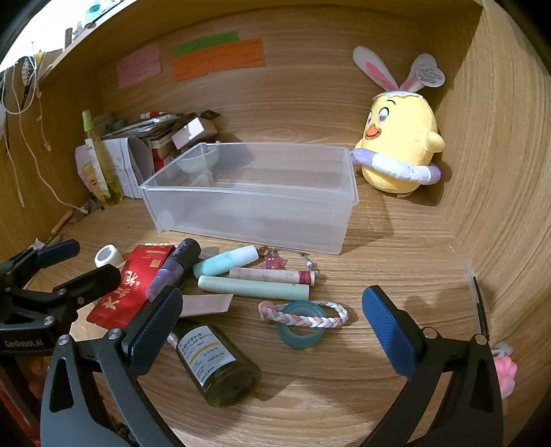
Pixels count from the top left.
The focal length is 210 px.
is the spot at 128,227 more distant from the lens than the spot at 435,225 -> Yep.
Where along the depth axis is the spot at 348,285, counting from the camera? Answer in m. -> Approximately 0.197m.
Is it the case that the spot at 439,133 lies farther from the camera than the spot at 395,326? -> Yep.
